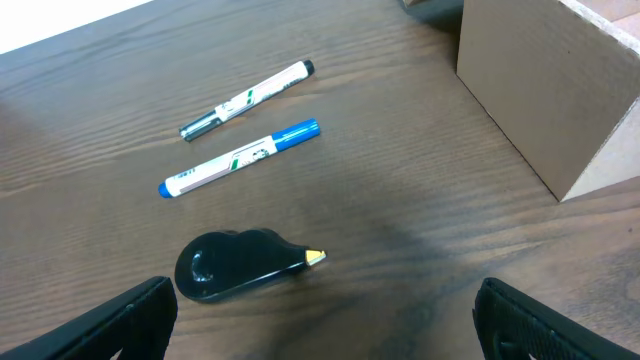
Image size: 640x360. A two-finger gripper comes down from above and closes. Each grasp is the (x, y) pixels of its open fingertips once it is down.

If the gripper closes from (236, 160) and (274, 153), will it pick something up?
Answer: No

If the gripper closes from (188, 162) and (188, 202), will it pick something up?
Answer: No

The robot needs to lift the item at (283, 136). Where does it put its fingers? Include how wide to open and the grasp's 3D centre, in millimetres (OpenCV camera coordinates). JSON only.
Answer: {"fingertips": [[235, 139], [255, 185]], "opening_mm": 58, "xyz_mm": [-64, -16, 268]}

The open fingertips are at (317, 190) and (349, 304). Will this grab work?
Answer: No

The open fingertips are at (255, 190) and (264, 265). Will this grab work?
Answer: No

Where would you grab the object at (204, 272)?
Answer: [[249, 223], [257, 308]]

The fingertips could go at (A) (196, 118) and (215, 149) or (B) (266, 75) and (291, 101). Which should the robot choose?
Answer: B

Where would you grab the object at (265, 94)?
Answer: [[239, 88], [256, 124]]

